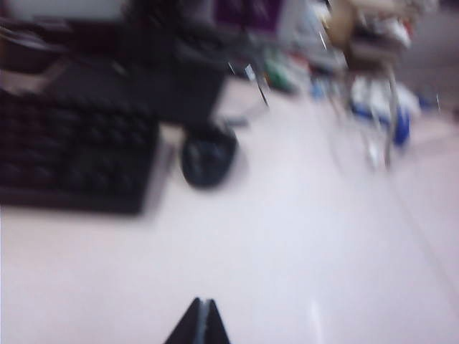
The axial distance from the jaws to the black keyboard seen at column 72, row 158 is 200 mm.
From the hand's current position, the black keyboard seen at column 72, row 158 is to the left.
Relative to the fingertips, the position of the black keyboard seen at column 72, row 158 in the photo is higher.
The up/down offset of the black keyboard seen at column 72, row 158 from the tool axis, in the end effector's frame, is 52 mm down.
